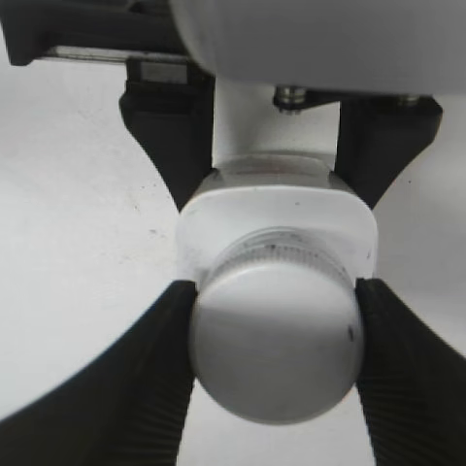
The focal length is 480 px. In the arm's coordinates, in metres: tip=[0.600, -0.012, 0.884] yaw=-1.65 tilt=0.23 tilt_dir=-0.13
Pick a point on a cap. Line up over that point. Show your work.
Cap: pixel (277, 354)
Going straight down, the gripper lands at: (277, 315)
Offset right in the image ~ 0.000 m
Offset up in the image ~ 0.000 m
Image right, in the arm's axes = (cos(yaw), sin(yaw)) = (cos(-1.65), sin(-1.65)) = (-0.079, -0.997)
Image up, in the arm's axes = (-sin(yaw), cos(yaw)) = (0.997, -0.079)
Move = offset right * image right + offset up * image up = 0.000 * (-0.079, -0.997) + 0.000 * (0.997, -0.079) = (0.000, 0.000) m
New position = tip + move = (0.600, -0.012) + (0.000, 0.000) = (0.600, -0.012) m
Distance to move = sqrt(0.000**2 + 0.000**2) = 0.000 m
Lined up already (within 0.02 m)? 0.000 < 0.02, so yes
